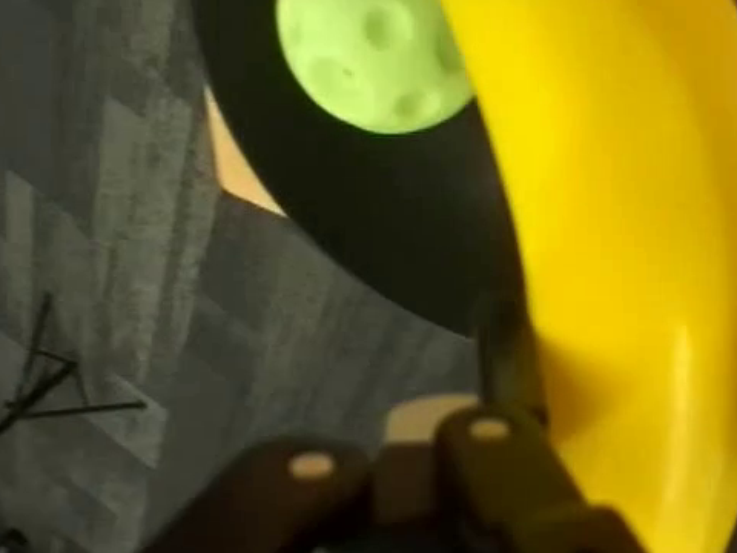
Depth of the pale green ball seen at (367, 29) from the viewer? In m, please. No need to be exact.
0.3m

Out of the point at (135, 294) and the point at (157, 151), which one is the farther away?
The point at (135, 294)

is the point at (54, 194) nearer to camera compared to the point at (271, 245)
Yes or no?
No

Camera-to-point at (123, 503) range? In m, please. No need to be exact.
3.0m

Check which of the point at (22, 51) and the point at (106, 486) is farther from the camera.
The point at (106, 486)

